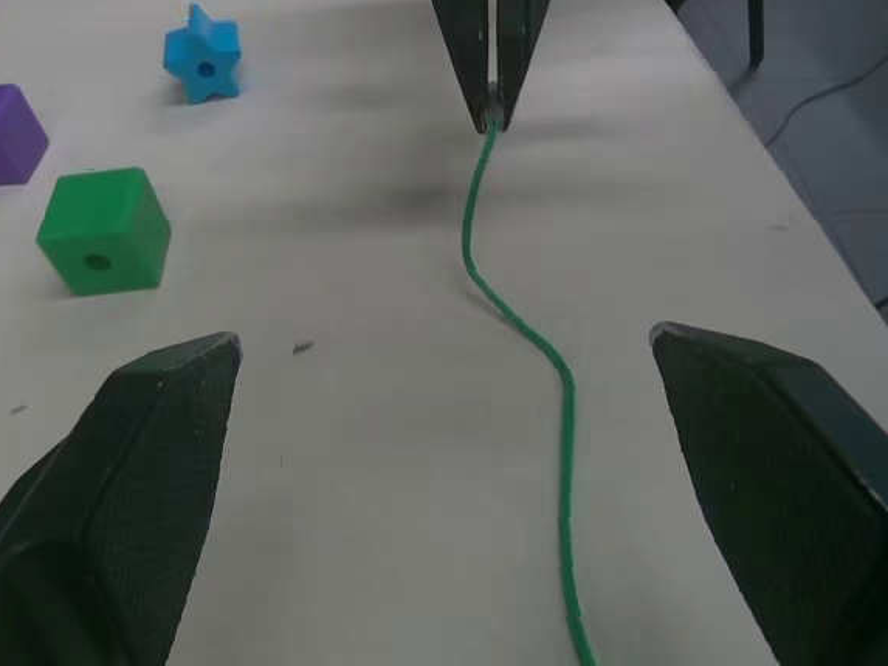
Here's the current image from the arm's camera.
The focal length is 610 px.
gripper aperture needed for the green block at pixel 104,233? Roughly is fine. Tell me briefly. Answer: Approximately 4 cm.
